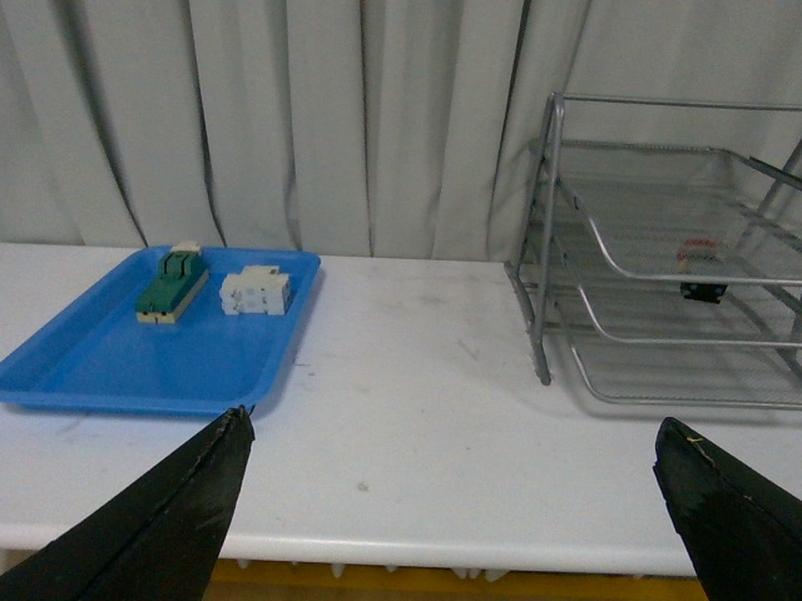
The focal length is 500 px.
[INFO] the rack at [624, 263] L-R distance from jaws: 6.7 in to the right
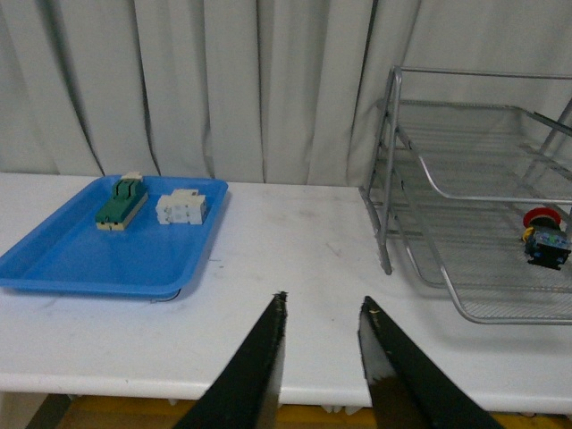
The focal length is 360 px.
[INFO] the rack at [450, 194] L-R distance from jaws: 6.6 in to the right
